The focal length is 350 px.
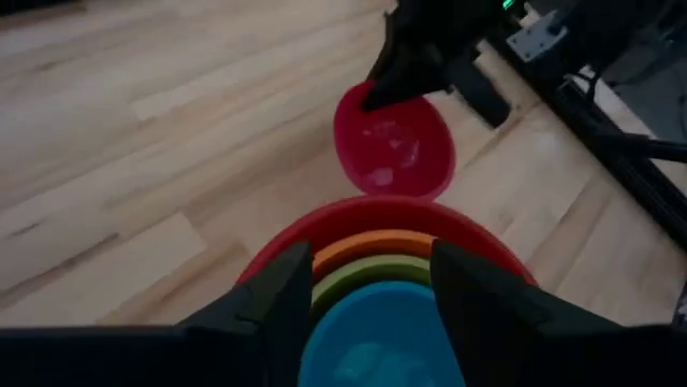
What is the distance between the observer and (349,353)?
0.862 feet

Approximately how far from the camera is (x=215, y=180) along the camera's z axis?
13.08 inches

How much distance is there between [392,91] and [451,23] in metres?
0.069

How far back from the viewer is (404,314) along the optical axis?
269 millimetres

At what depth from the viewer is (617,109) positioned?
1.999 ft

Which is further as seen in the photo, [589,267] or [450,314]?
[589,267]

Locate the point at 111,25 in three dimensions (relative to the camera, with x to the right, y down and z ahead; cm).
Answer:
(-24.3, -17.7, 35.6)

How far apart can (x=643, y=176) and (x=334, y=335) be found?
578 mm

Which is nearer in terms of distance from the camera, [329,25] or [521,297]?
[521,297]

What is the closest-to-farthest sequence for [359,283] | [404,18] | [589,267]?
1. [359,283]
2. [404,18]
3. [589,267]

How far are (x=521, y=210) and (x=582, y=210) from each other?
0.118 m

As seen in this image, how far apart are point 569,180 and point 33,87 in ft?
2.123

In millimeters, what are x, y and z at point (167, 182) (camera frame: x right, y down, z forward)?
(-163, -13, 316)

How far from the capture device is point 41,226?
0.271m

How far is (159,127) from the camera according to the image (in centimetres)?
33.3

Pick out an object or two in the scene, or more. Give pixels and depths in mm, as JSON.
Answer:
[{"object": "inner bowls", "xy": [369, 273], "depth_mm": 259}]

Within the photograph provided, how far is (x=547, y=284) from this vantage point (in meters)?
0.420

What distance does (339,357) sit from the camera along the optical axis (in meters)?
0.259
